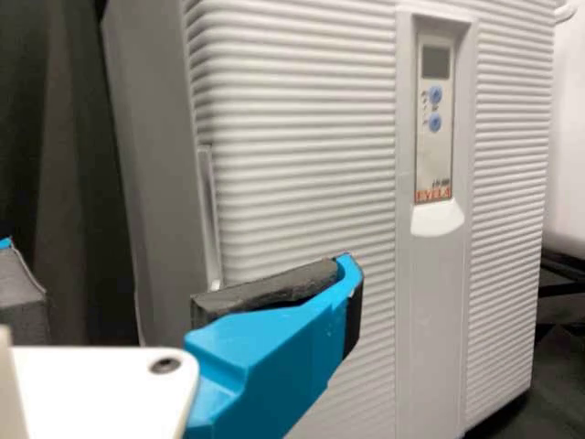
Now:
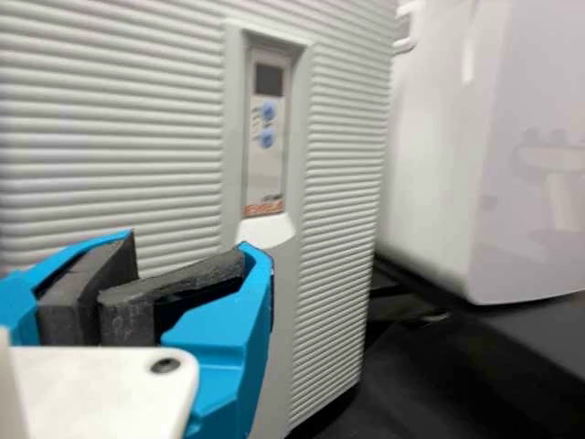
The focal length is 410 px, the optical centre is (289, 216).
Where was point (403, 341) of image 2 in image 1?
[570, 343]
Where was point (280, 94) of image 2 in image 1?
[446, 75]
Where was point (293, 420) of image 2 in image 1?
[469, 420]
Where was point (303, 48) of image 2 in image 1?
[468, 25]
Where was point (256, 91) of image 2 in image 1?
[424, 75]
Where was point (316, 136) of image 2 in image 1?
[481, 116]
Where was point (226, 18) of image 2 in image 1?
[397, 6]
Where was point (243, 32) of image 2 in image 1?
[412, 17]
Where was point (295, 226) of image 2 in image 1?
[464, 212]
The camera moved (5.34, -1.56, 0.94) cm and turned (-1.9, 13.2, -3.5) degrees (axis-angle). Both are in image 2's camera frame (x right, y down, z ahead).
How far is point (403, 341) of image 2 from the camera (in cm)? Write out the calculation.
Match in image 1: (570, 343)
Lens distortion: small
Corrected for the turn = (570, 343) rotated by (1.9, -13.2, 3.5) degrees = (440, 327)
Disparity in x = 440 - 403 = 37 px
Pixels from centre = 440 - 289 = 151 px
Depth = (focal length * move right - pixels from centre * move ahead) / disparity = (410 * 5.34 - 151 * 0.94) / 37 = (2189.4 - 141.94) / 37 = 2047.46 / 37 = 55.3 cm
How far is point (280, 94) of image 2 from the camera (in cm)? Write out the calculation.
Match in image 1: (446, 75)
Lens distortion: small
Corrected for the turn = (446, 75) rotated by (1.9, -13.2, 3.5) degrees = (354, 75)
Disparity in x = 354 - 280 = 74 px
Pixels from centre = 354 - 289 = 65 px
Depth = (focal length * move right - pixels from centre * move ahead) / disparity = (410 * 5.34 - 65 * 0.94) / 74 = (2189.4 - 61.1) / 74 = 2128.3 / 74 = 28.8 cm
